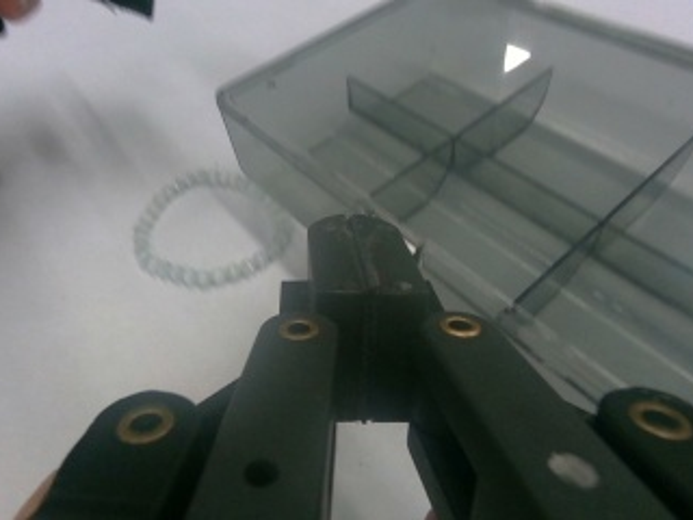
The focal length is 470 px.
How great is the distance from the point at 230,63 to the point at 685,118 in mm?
222

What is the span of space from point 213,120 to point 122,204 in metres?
0.066

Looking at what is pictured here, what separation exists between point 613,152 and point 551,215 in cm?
5.0

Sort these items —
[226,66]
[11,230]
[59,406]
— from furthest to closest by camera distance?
1. [226,66]
2. [11,230]
3. [59,406]

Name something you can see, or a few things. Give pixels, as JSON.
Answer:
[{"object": "bracelet", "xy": [204, 245]}]

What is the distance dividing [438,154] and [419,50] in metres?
0.070

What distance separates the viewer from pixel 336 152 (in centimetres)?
21.2

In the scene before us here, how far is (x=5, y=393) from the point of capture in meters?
0.156

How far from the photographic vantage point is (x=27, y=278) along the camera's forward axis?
186 mm

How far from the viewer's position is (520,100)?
199 millimetres

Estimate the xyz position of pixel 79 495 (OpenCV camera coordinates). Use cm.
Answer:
(-2.6, 2.3, 4.4)

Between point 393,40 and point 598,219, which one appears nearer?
point 598,219

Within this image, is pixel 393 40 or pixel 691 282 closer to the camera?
pixel 691 282

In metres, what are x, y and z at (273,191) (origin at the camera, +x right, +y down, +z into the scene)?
(-0.028, -0.027, 0.182)

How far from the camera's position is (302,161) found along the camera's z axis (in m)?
0.144

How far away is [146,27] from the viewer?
12.17 inches

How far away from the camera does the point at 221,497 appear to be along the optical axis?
0.044 m

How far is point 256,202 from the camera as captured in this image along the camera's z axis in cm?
20.2
